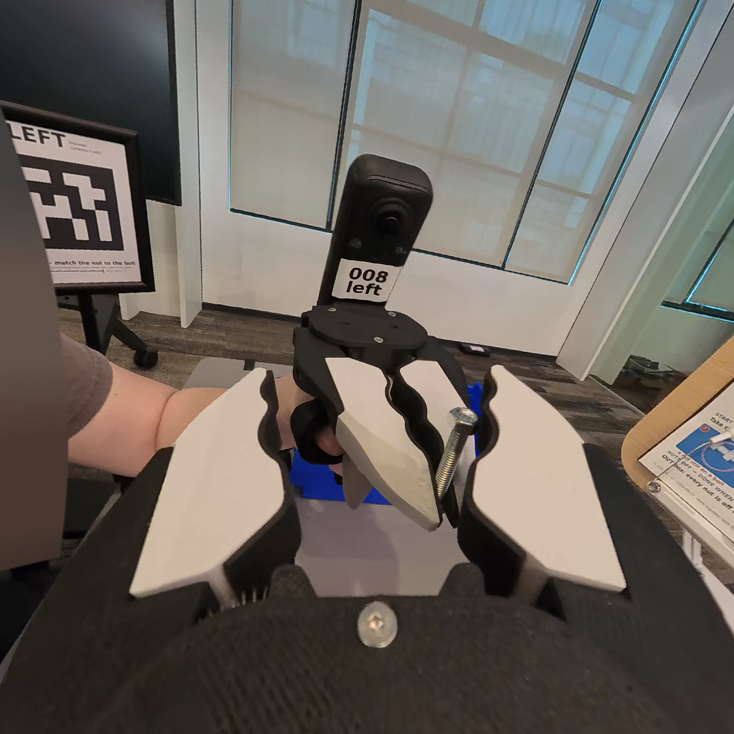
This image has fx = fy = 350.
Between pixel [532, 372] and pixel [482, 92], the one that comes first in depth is pixel [482, 92].
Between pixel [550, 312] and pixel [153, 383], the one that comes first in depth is pixel [153, 383].
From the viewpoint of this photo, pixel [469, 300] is 3.11 meters away.
